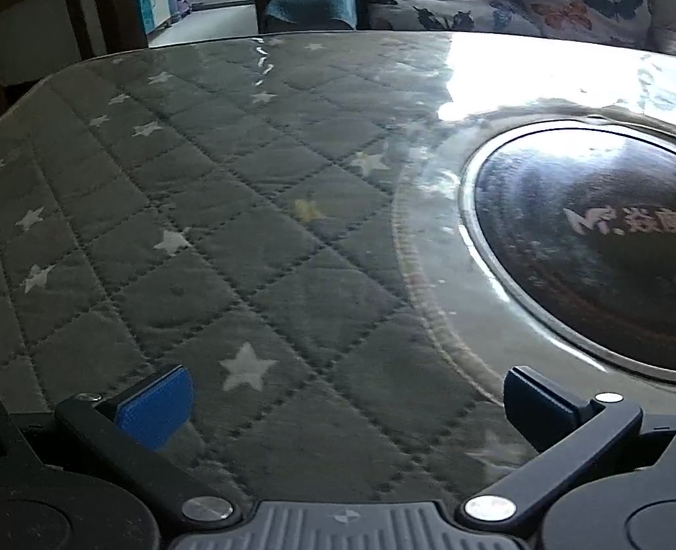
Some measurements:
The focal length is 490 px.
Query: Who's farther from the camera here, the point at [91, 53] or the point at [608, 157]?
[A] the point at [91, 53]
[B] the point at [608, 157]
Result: A
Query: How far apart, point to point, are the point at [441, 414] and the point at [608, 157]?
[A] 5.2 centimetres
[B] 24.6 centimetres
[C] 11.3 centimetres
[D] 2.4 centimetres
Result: B
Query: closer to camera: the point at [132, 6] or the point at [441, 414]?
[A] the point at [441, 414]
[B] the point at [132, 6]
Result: A
